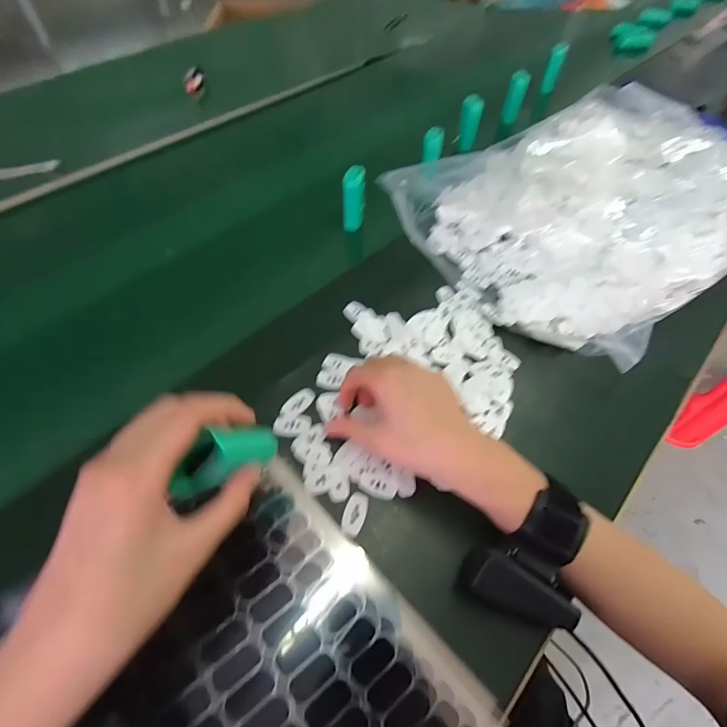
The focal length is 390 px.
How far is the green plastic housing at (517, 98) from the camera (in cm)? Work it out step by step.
Opposite edges: (524, 69), (505, 125)
True size ~ 9.6 cm
Apparent size = sqrt((524 - 505)**2 + (125 - 69)**2) = 59 px
Distance = focal length * true size / apparent size = 390 * 9.6 / 59 = 63.5 cm
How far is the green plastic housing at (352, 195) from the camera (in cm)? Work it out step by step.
Opposite edges: (353, 165), (353, 232)
True size ~ 8.4 cm
Apparent size = 232 - 165 = 67 px
Distance = focal length * true size / apparent size = 390 * 8.4 / 67 = 48.9 cm
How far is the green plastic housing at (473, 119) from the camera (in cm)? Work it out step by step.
Opposite edges: (474, 94), (465, 152)
True size ~ 9.0 cm
Apparent size = sqrt((474 - 465)**2 + (152 - 94)**2) = 59 px
Distance = focal length * true size / apparent size = 390 * 9.0 / 59 = 59.5 cm
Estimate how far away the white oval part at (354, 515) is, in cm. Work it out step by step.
Opposite edges: (362, 493), (346, 535)
True size ~ 3.5 cm
Apparent size = sqrt((362 - 346)**2 + (535 - 493)**2) = 45 px
Distance = focal length * true size / apparent size = 390 * 3.5 / 45 = 30.3 cm
